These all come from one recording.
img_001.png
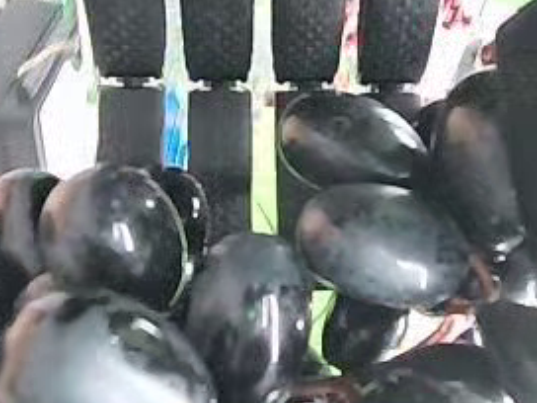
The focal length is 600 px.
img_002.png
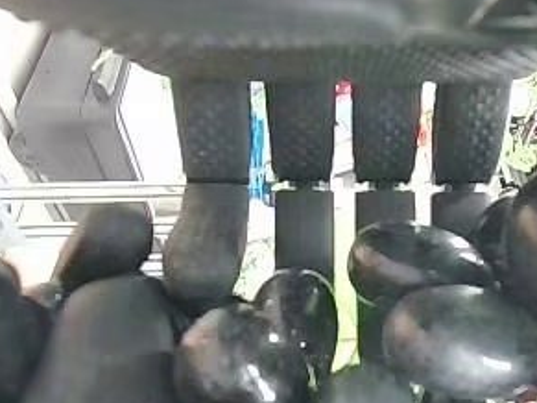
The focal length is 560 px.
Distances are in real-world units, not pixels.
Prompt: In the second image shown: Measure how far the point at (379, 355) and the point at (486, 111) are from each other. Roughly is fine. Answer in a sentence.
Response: It comes to 5 cm.

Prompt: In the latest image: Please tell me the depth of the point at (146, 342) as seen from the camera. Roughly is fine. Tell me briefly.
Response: About 8 cm.

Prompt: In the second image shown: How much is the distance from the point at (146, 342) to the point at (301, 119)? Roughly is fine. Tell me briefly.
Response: Best guess: 6 cm.

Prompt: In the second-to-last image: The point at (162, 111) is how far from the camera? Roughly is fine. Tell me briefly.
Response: 12 cm, roughly.

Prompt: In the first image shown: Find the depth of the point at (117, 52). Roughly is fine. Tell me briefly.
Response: Roughly 11 cm.

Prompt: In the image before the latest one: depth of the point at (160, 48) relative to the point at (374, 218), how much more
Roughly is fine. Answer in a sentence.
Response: That's about 3 cm.

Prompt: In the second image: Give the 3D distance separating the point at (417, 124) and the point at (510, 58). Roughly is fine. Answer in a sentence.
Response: I get 4 cm.

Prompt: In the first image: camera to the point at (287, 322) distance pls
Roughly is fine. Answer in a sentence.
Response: The camera is 7 cm from the point at (287, 322).

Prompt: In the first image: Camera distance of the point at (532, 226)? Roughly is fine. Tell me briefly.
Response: Depth: 7 cm.

